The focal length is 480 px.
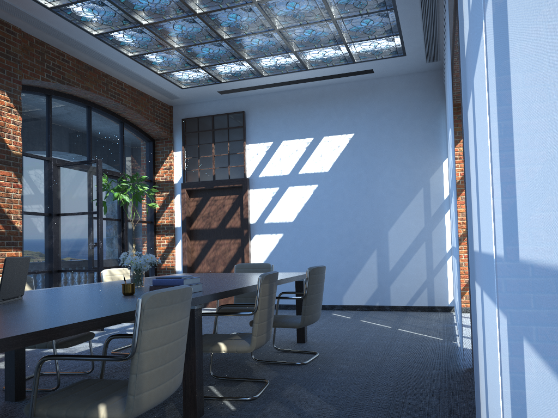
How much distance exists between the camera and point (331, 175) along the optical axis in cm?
854

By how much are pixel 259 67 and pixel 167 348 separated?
246 inches

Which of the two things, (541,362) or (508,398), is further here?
(508,398)

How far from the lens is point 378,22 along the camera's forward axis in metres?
6.28

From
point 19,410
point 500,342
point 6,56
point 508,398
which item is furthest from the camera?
point 6,56

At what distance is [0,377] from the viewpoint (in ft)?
14.4

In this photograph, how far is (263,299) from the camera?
11.6 ft

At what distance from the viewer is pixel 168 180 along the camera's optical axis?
31.3 feet

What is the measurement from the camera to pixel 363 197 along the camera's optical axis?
8.34 m

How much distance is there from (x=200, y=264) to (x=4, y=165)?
167 inches

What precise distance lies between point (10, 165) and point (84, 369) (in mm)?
2891

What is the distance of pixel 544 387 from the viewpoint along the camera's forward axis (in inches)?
25.7

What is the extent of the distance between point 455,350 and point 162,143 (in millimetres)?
6862

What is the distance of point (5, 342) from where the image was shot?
170cm

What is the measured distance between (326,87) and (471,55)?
23.4 ft

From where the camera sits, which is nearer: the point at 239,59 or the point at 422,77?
the point at 239,59

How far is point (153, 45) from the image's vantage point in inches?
268

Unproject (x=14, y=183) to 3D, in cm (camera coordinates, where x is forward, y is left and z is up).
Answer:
(598, 328, 56)

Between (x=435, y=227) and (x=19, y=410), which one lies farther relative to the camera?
(x=435, y=227)

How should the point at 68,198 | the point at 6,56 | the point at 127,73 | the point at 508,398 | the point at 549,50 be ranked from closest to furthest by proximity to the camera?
the point at 549,50, the point at 508,398, the point at 6,56, the point at 68,198, the point at 127,73

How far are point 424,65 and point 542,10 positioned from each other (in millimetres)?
7883

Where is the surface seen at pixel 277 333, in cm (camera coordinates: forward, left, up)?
(629, 2, -137)

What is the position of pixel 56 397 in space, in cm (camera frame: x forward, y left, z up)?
(235, 108, -83)
